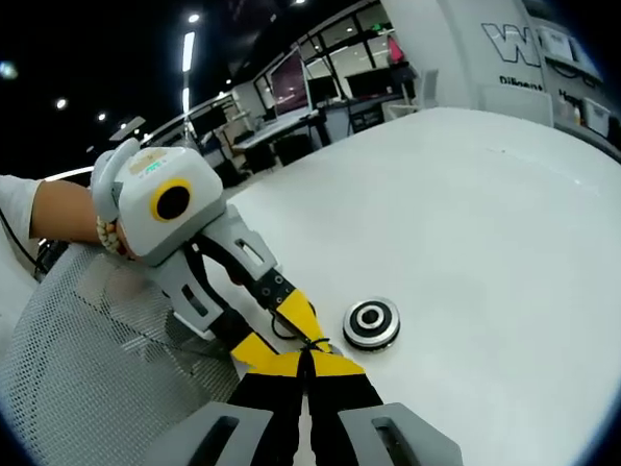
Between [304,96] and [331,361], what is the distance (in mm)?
714

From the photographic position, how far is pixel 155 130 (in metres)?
4.162

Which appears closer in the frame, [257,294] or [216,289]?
[257,294]

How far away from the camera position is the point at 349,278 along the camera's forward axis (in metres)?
0.213

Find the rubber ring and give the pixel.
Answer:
[313, 342]

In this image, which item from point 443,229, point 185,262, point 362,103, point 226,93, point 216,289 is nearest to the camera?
point 185,262

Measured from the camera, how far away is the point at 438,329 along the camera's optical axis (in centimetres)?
13.8

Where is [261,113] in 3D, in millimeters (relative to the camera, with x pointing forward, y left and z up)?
(4807, 1207, 2985)

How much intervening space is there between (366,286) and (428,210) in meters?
0.141

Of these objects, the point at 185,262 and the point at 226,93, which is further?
the point at 226,93

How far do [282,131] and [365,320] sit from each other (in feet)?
2.163

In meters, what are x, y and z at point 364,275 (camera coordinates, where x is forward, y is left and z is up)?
(0.209, -0.053, -0.042)

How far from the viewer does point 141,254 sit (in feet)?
0.352

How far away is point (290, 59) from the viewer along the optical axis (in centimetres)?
58.7

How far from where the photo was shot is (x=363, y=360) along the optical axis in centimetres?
14.2

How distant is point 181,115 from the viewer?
14.024ft

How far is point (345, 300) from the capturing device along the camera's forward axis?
0.194m

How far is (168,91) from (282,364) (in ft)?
16.621
